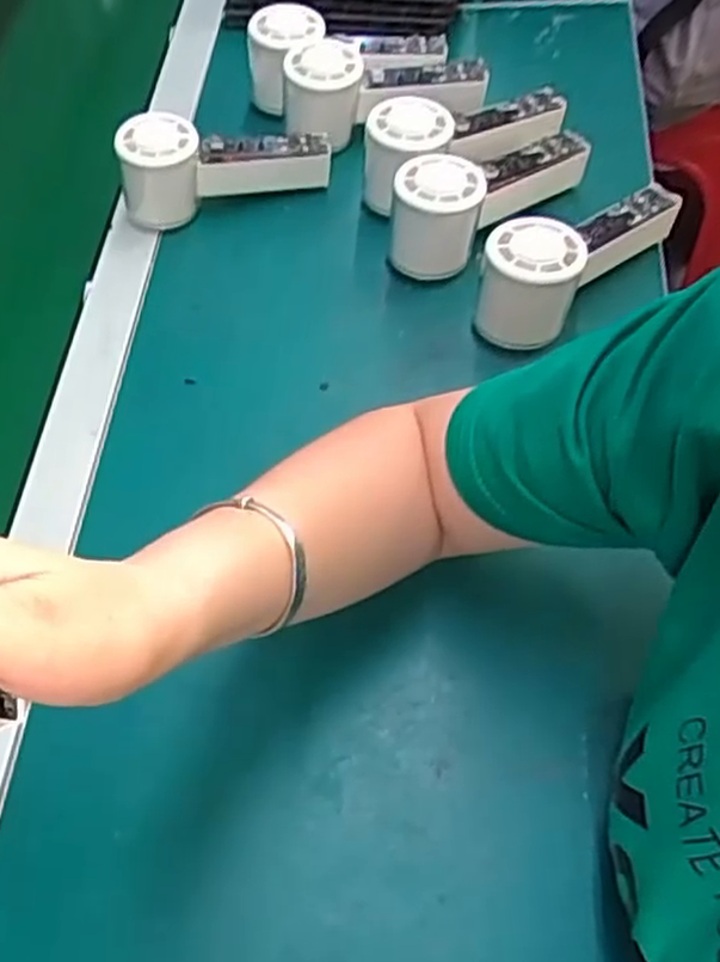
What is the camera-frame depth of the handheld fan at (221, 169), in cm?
61.6
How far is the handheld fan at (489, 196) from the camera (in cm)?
57.0
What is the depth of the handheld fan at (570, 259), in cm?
53.5
